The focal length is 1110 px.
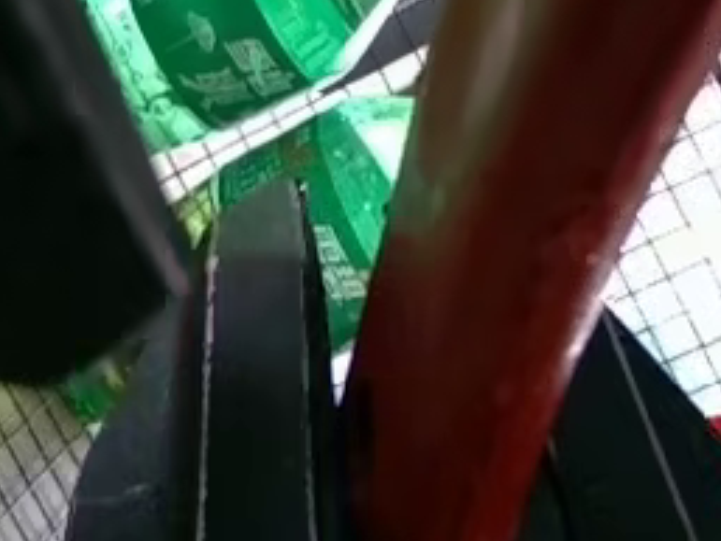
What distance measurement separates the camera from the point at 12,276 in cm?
3.7

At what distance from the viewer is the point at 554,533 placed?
0.064 m

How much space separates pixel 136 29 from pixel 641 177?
0.243 m

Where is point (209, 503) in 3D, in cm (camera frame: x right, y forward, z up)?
(-0.9, 6.3, -1.3)

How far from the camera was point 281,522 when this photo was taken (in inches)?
2.46

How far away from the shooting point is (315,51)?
275 mm

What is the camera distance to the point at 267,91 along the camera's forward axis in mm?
278

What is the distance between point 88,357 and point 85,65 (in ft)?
0.036

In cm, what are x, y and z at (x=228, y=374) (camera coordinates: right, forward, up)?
(-0.8, 7.0, -0.6)

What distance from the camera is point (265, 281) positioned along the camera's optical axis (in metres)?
0.077

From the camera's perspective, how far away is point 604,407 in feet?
0.233

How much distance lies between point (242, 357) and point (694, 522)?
28mm

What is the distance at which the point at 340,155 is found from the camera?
0.281 m

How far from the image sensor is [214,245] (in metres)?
0.080

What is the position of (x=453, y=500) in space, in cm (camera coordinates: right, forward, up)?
(0.5, 6.0, -1.2)

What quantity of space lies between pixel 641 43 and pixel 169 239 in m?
0.021
